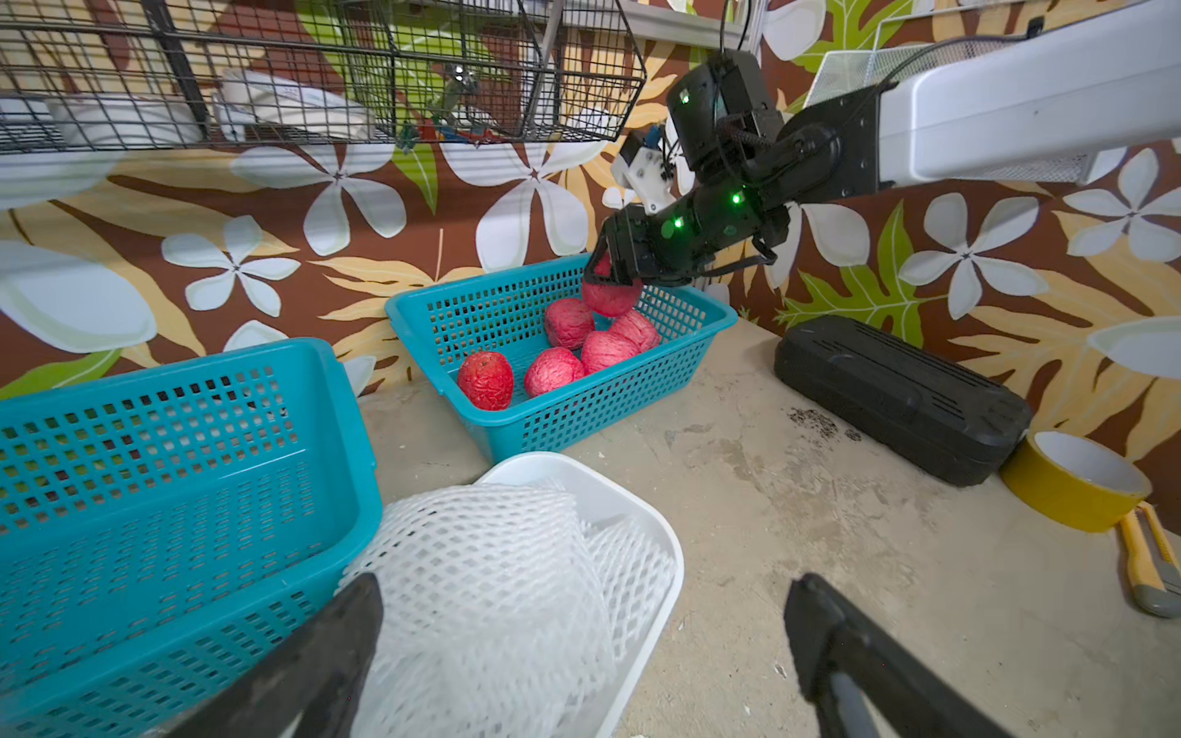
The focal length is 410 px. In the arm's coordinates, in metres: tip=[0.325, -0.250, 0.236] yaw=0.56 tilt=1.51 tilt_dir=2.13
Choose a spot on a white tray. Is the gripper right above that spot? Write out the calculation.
White tray: pixel (664, 550)
Going straight down, the gripper lands: below the picture
Error right in the picture ≈ 0.059 m
Error up in the picture ≈ 0.119 m
Picture right, in the arm's axes = (cos(yaw), sin(yaw)) = (cos(0.56), sin(0.56)) = (0.847, 0.531)
Picture up, in the arm's axes = (-sin(yaw), cos(yaw)) = (-0.531, 0.847)
Move = error right * picture right + error up * picture up = 0.059 * (0.847, 0.531) + 0.119 * (-0.531, 0.847) = (-0.013, 0.132) m
New position = tip + move = (0.325, -0.250) + (-0.013, 0.132) = (0.312, -0.118) m
Distance to move = sqrt((-0.013)^2 + 0.132^2) = 0.133 m
Lined up (within 0.02 m)? 0.133 >= 0.02, so no
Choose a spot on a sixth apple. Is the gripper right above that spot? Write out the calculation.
Sixth apple: pixel (612, 299)
Going straight down, the gripper lands: below the picture
Error right in the picture ≈ 0.037 m
Error up in the picture ≈ 0.419 m
Picture right, in the arm's axes = (cos(yaw), sin(yaw)) = (cos(0.56), sin(0.56)) = (0.847, 0.531)
Picture up, in the arm's axes = (-sin(yaw), cos(yaw)) = (-0.531, 0.847)
Move = error right * picture right + error up * picture up = 0.037 * (0.847, 0.531) + 0.419 * (-0.531, 0.847) = (-0.191, 0.375) m
New position = tip + move = (0.325, -0.250) + (-0.191, 0.375) = (0.134, 0.125) m
Distance to move = sqrt((-0.191)^2 + 0.375^2) = 0.421 m
Lined up (within 0.02 m)? 0.421 >= 0.02, so no
